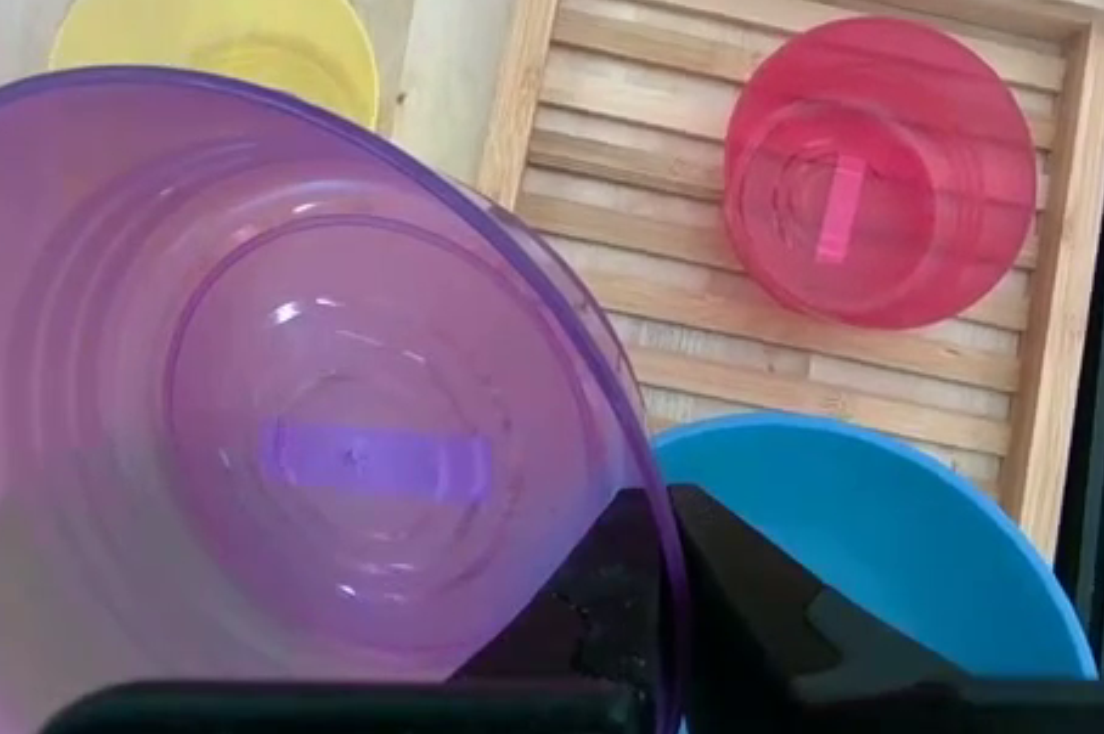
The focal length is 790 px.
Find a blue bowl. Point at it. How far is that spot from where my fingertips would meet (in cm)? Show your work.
Where the fingertips would meet: pixel (648, 519), depth ≈ 10.9 cm
Blue bowl: pixel (847, 497), depth ≈ 21.8 cm
Ahead = object depth - fingertip depth = 21.8 - 10.9 = 10.9 cm
Right of the fingertips ≈ 6.6 cm
Down from the fingertips ≈ 1.2 cm
Total distance = √(ahead² + right² + down²) = √(10.9² + 6.6² + 1.2²) = 12.8 cm
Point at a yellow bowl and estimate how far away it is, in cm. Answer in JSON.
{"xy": [215, 6], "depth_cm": 31.0}
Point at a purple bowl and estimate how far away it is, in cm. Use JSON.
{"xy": [220, 436], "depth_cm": 13.8}
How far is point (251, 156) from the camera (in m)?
0.11
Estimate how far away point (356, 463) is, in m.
0.14
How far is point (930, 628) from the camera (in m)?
0.22
